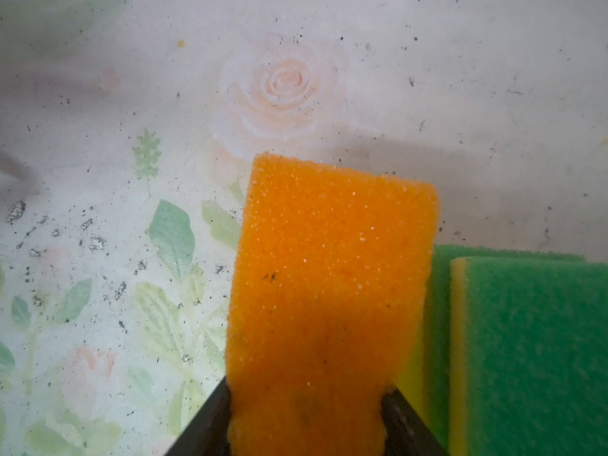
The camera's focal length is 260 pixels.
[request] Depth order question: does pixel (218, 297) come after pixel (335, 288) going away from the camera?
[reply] yes
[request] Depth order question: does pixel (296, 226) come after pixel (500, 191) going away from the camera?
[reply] no
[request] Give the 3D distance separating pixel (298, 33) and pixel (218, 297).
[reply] 18.4 centimetres
